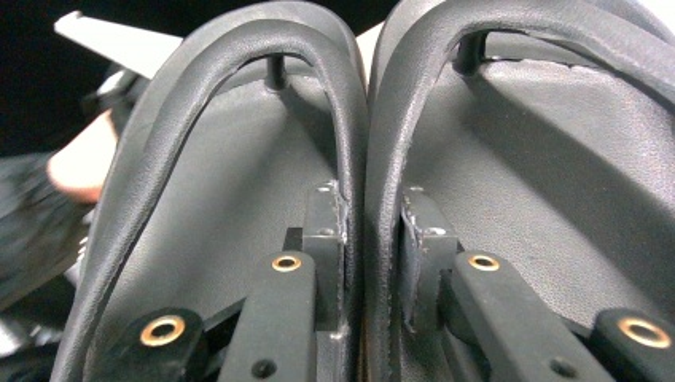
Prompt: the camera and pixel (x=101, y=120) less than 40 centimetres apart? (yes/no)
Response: Yes.

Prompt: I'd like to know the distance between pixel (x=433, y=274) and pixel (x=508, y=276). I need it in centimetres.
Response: 1.6

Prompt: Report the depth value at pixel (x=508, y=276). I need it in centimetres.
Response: 6.5

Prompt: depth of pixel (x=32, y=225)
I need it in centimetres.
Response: 30.8

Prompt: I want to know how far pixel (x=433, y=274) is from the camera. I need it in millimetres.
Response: 76

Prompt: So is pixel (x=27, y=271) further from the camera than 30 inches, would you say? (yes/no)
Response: No.

